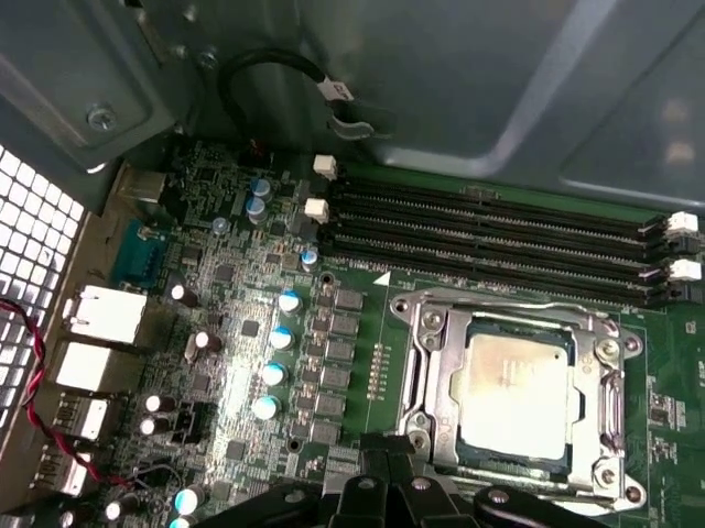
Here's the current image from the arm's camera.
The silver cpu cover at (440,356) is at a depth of 6.6 inches.
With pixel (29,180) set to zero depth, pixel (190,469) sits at 1.4 inches.
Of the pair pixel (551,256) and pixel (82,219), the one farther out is pixel (551,256).
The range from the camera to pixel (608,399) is 6.5 inches.
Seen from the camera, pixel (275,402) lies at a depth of 6.4 inches.
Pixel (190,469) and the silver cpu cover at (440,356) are 4.0 inches apart.
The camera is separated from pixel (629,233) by 7.3 inches.
